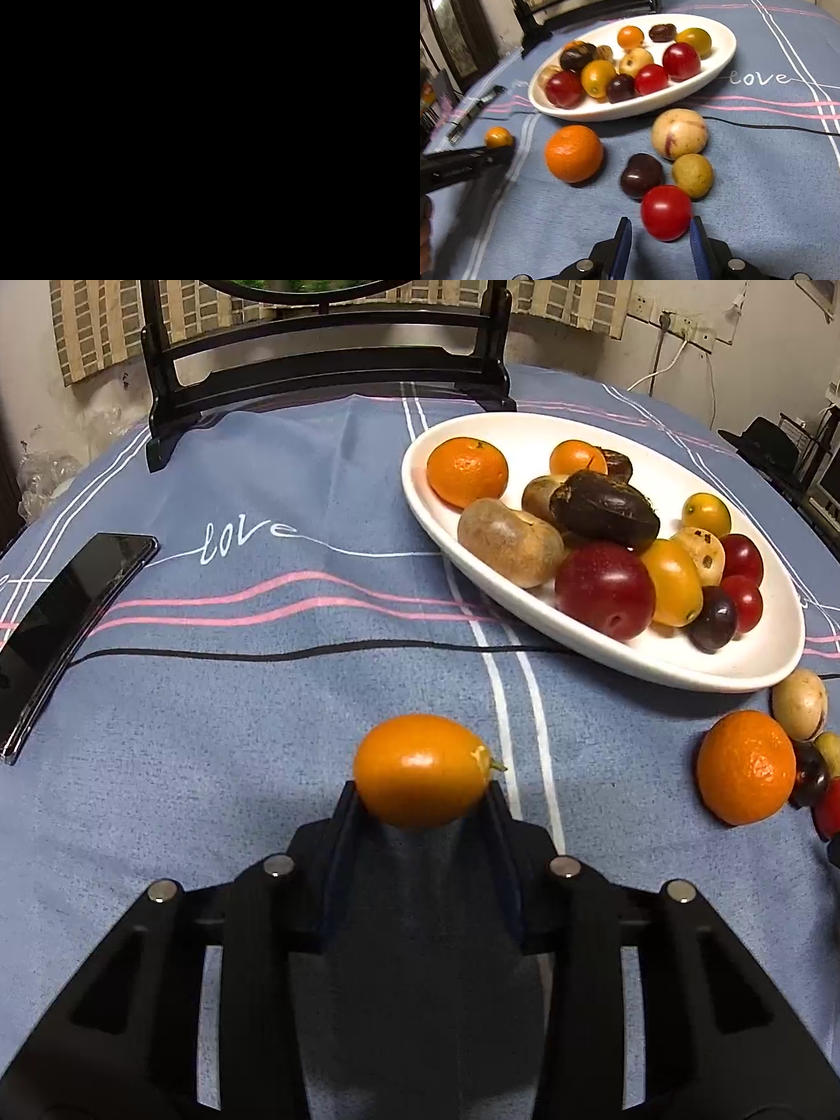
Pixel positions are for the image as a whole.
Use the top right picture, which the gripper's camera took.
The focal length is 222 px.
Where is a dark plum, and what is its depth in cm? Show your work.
Pixel: (642, 176)
Edge pixels: (621, 188), (659, 161)
Size in the image = √((659 − 621)² + (188 − 161)²) = 47 px
True size ≈ 3.0 cm
Distance from the camera = focal length × true size / size in the image = 222 × 3.0 / 47 = 14.2 cm
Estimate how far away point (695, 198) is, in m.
0.141
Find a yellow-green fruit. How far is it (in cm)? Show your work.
Pixel: (692, 176)
Edge pixels: (676, 158), (710, 188)
Size in the image = √((710 − 676)² + (188 − 158)²) = 45 px
True size ≈ 2.9 cm
Distance from the camera = focal length × true size / size in the image = 222 × 2.9 / 45 = 14.3 cm
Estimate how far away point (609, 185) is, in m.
0.162
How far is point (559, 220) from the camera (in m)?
0.150
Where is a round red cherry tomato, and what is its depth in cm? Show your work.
Pixel: (666, 212)
Edge pixels: (663, 184), (670, 241)
Size in the image = √((670 − 663)² + (241 − 184)²) = 57 px
True size ≈ 3.2 cm
Distance from the camera = focal length × true size / size in the image = 222 × 3.2 / 57 = 12.5 cm
